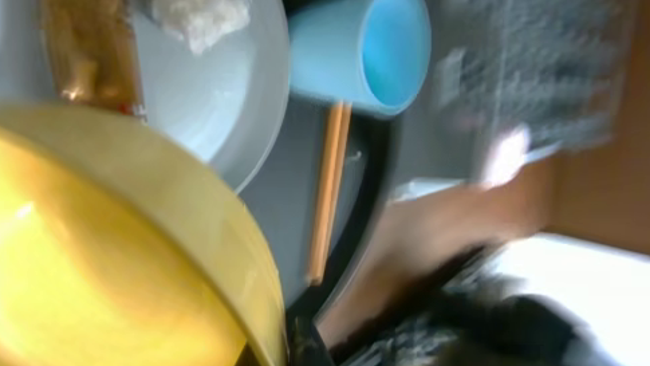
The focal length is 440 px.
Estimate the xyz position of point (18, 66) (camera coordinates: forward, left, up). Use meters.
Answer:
(0.185, 0.139, 0.053)

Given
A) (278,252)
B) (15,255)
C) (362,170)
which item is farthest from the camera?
(362,170)

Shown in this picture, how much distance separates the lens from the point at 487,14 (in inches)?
14.54

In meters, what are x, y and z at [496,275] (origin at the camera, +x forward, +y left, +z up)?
(0.688, -0.261, -0.142)

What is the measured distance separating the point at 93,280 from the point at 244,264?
72mm

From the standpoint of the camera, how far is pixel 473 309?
1.780ft

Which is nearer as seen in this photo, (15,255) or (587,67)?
(15,255)

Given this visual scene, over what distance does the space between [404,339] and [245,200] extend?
11.55 inches

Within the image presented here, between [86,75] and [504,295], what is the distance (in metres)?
0.53

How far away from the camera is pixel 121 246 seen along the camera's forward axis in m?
0.12

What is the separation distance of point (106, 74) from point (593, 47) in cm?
76.1

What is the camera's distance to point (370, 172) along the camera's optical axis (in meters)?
0.43

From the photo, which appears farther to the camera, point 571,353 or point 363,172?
point 571,353

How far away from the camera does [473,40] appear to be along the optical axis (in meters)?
0.38

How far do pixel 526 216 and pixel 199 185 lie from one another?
0.94 m

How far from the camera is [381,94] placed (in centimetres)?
30.6

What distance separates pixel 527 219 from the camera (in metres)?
0.93

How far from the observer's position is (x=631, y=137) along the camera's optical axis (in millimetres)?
869

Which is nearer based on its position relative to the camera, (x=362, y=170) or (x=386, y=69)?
(x=386, y=69)

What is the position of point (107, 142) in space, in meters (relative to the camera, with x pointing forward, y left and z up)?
(0.076, 0.039, 0.007)

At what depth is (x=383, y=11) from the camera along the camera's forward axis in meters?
0.29

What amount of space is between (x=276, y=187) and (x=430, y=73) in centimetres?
17.8

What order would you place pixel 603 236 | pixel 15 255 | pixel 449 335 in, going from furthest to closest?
pixel 603 236 → pixel 449 335 → pixel 15 255
